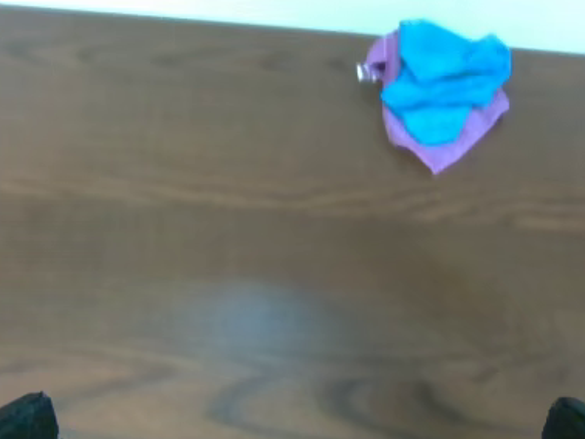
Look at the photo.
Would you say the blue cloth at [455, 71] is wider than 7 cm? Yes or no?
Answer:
yes
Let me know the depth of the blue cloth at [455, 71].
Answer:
Approximately 60.5 cm.
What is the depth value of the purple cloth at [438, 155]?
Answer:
Roughly 58.8 cm.
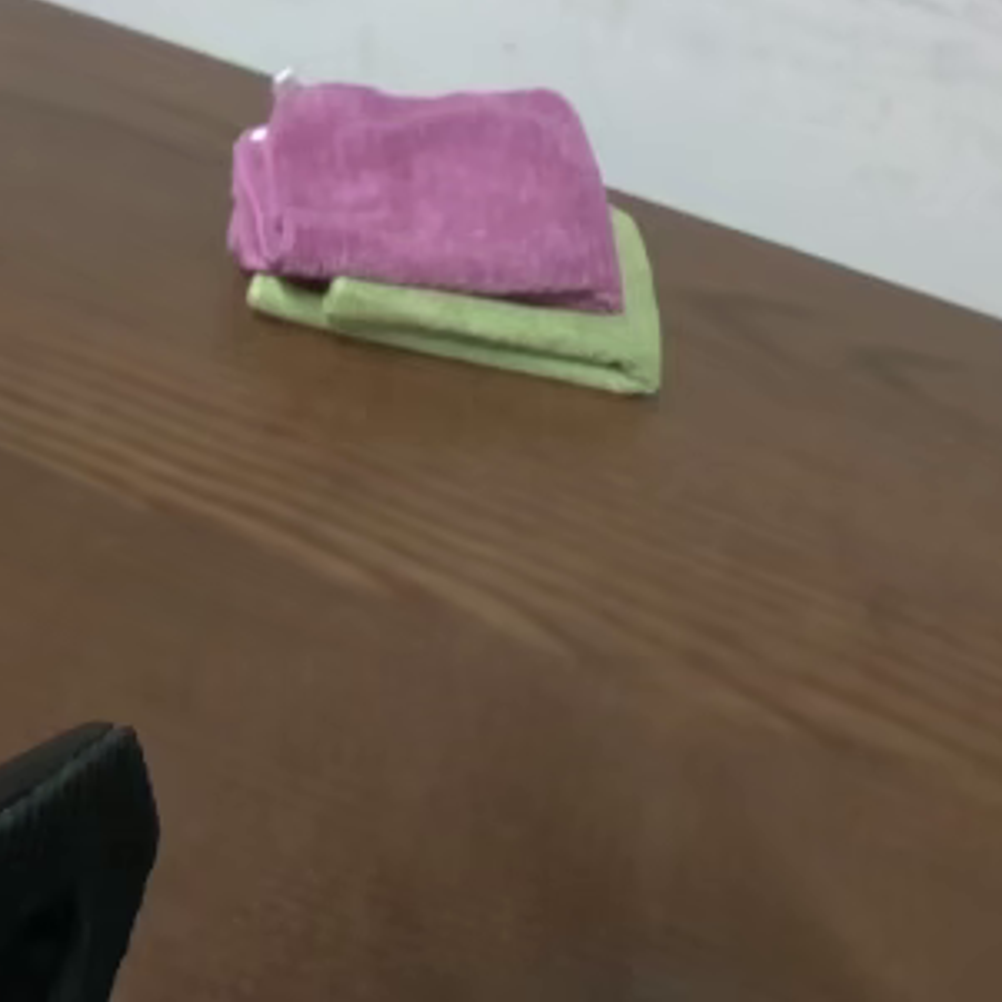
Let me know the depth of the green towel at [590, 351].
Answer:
Approximately 44.1 cm.
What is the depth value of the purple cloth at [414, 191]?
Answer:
Roughly 44.1 cm.
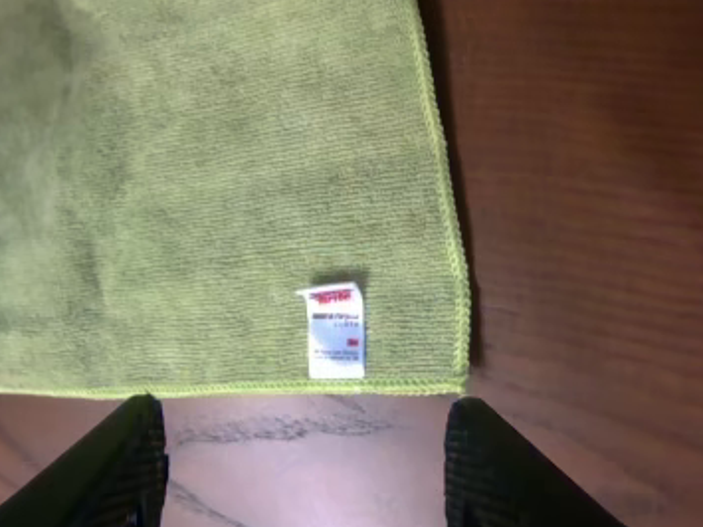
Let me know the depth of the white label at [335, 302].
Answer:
Approximately 23.1 cm.
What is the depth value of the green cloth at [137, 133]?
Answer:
Roughly 26.2 cm.
